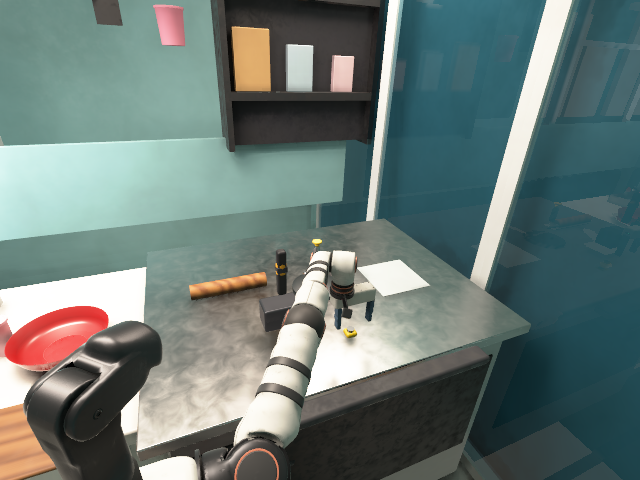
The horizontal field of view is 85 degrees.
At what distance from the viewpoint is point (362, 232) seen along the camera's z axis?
184.8 centimetres

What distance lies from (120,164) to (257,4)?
1.021 meters

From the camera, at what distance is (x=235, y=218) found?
3303mm

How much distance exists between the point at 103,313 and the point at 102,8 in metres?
1.313

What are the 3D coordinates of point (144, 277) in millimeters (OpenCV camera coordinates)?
(-733, 157, 1456)

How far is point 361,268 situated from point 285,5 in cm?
131.7

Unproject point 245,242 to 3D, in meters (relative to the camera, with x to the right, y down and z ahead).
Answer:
(-0.364, 0.012, 1.701)

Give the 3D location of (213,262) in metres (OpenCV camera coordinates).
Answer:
(-0.466, 0.098, 1.525)

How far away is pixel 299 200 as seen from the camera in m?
2.219

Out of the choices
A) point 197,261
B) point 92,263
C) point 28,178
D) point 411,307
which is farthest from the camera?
point 92,263

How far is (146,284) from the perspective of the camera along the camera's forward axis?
53.58 inches

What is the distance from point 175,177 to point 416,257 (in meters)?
1.320

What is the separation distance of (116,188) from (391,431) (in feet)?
5.580

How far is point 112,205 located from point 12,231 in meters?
0.454

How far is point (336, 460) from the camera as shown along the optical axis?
3.966 ft

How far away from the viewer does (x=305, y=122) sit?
1.974m

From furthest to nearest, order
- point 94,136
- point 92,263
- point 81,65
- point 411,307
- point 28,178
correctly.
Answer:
point 92,263 > point 94,136 > point 81,65 > point 28,178 > point 411,307

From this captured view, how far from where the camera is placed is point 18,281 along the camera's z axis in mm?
2825

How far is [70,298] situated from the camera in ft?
4.314

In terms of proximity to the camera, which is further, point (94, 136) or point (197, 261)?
point (94, 136)

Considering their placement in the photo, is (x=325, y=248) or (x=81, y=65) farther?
(x=81, y=65)

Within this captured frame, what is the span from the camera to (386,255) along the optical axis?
163.5 cm

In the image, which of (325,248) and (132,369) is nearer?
(132,369)
